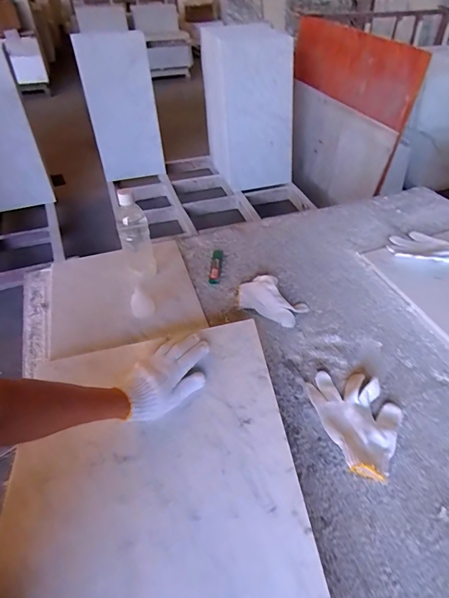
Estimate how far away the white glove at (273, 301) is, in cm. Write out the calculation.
Edges: (241, 284), (308, 312)
True size ≈ 15.5 cm
Apparent size = √((308 − 241)² + (312 − 284)²) = 73 px
Focal length ≈ 370 px
Distance = focal length × true size / apparent size = 370 × 15.5 / 73 = 78.6 cm
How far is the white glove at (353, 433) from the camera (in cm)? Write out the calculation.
Edges: (316, 373), (386, 480)
True size ≈ 20.8 cm
Apparent size = √((386 − 316)² + (480 − 373)²) = 128 px
Distance = focal length × true size / apparent size = 370 × 20.8 / 128 = 60.1 cm
